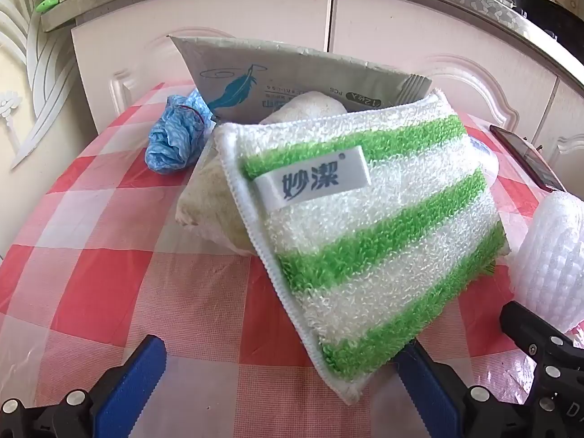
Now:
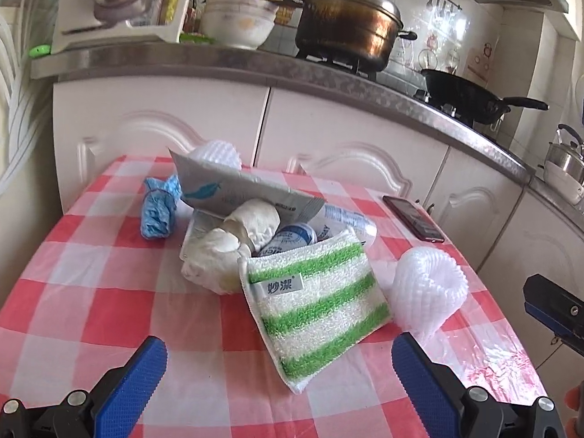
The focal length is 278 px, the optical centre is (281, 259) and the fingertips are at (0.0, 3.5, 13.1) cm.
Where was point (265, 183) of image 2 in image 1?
[323, 56]
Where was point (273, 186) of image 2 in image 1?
[338, 59]
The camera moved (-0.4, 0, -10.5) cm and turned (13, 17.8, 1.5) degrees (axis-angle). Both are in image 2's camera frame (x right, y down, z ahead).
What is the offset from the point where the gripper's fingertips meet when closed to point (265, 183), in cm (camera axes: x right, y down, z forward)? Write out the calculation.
In image 1: (323, 56)
Lens distortion: too large to triangulate
Estimated depth ≈ 22.8 cm
Right of the camera ≈ -1.4 cm
Down from the camera ≈ -6.4 cm
From the fingertips = (right, down, depth) - fingertips = (-1.4, -6.4, 22.8) - (0.0, 3.5, 13.1) = (-1.4, -9.9, 9.7) cm
Between the fingers? no
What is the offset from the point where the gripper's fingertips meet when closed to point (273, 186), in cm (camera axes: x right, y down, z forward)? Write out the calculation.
In image 1: (338, 59)
Lens distortion: too large to triangulate
Estimated depth ≈ 22.9 cm
Right of the camera ≈ -0.7 cm
Down from the camera ≈ -6.2 cm
From the fingertips = (right, down, depth) - fingertips = (-0.7, -6.2, 22.9) - (0.0, 3.5, 13.1) = (-0.7, -9.7, 9.8) cm
Between the fingers? no
